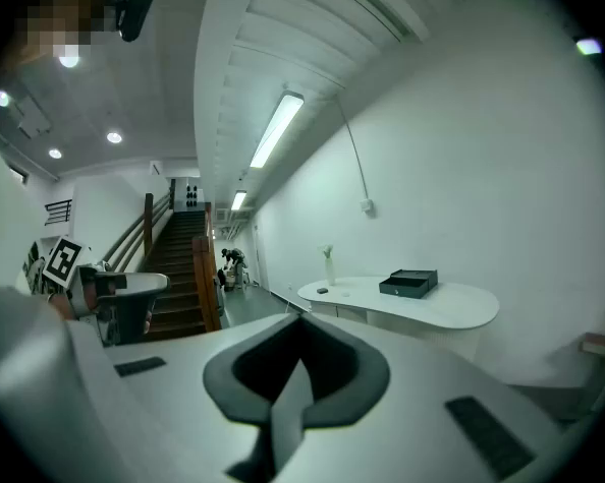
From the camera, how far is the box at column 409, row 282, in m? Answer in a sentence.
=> The distance from the camera to the box at column 409, row 282 comes out to 0.74 m.
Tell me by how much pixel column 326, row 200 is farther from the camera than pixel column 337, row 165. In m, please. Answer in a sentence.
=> Depth-wise, pixel column 326, row 200 exceeds pixel column 337, row 165 by 0.21 m.
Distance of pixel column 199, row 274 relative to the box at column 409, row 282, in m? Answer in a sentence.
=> The estimated distance from pixel column 199, row 274 to the box at column 409, row 282 is 1.68 m.
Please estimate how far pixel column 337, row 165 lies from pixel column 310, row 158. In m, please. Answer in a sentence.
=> Measured in 3D, the distance from pixel column 337, row 165 to pixel column 310, row 158 is 0.53 m.
